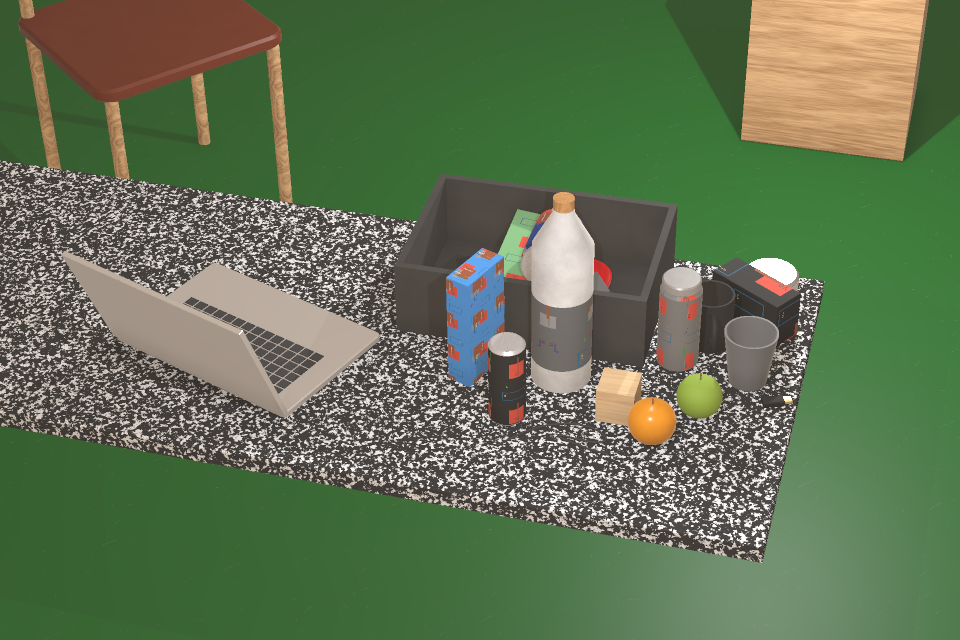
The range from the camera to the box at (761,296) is 2.83 metres.
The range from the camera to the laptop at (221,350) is 2.66 metres.
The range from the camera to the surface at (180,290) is 2.97 metres.
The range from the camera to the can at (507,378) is 2.67 metres.
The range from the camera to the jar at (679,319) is 2.75 metres.
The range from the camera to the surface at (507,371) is 2.66 metres.
